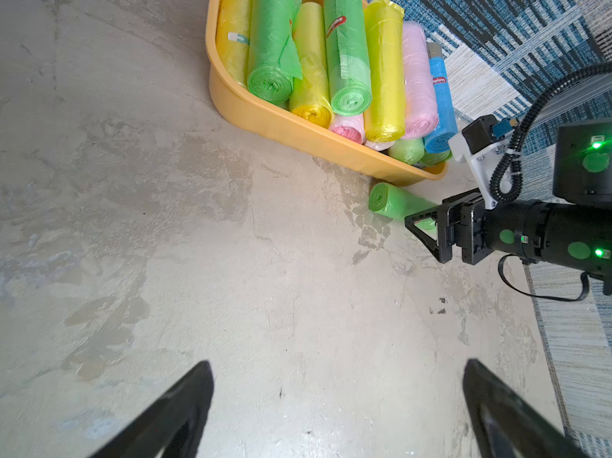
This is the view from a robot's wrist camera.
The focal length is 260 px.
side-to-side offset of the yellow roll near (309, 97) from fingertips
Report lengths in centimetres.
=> 2.9 centimetres to the left.
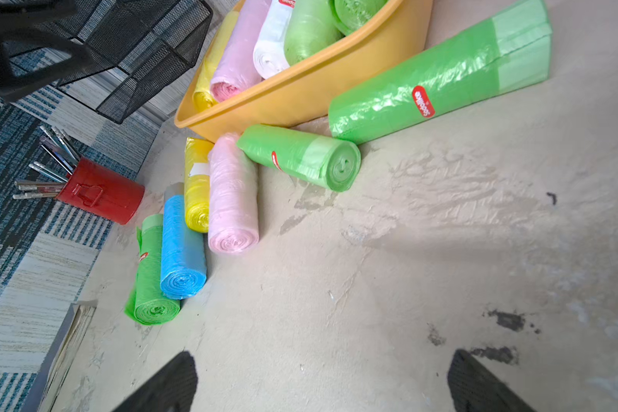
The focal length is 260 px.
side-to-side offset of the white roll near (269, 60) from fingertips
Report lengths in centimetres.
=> 5.3 centimetres to the left.
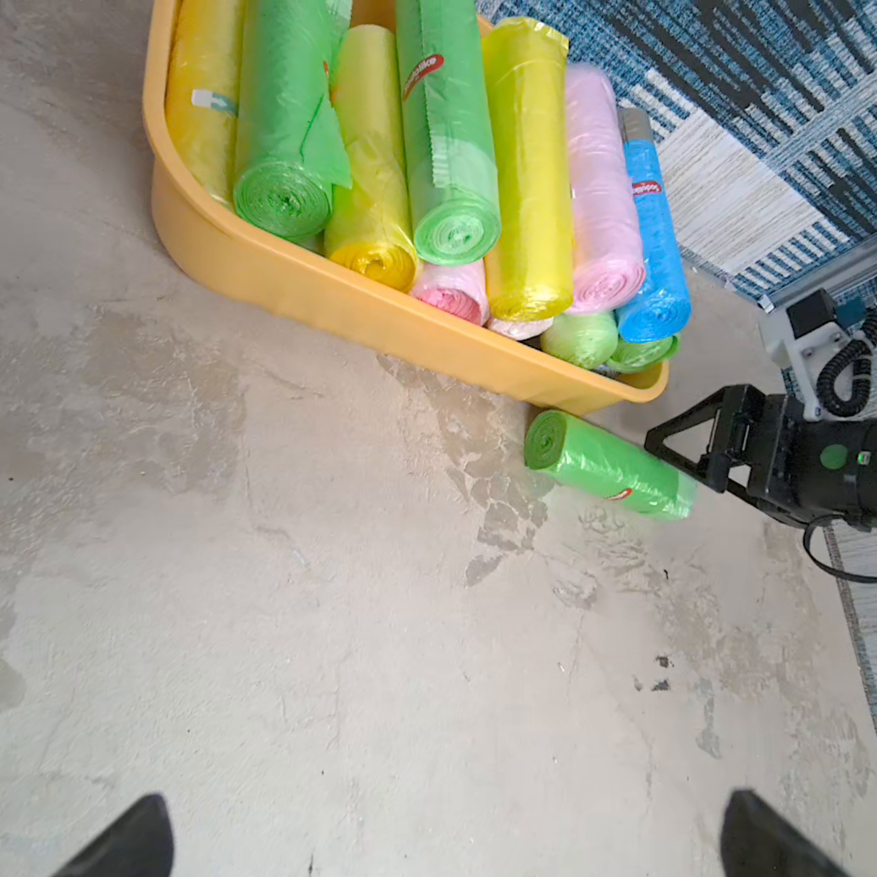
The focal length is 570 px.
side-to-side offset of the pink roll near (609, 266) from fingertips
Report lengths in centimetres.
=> 8.7 centimetres to the right.
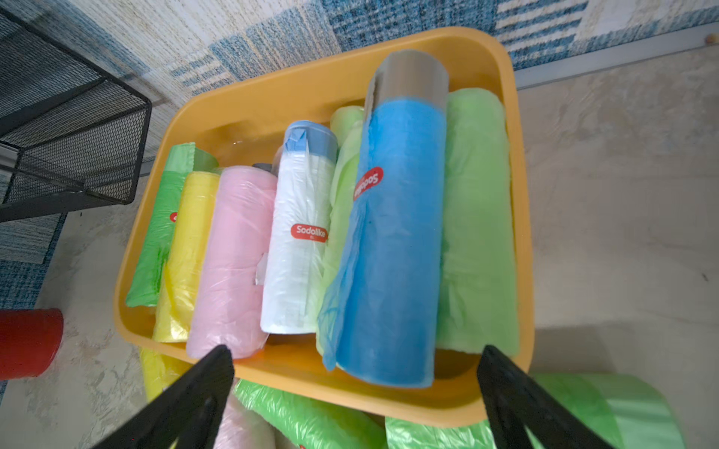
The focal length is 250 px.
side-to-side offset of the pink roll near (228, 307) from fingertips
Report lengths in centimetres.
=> 9.0 centimetres to the left.
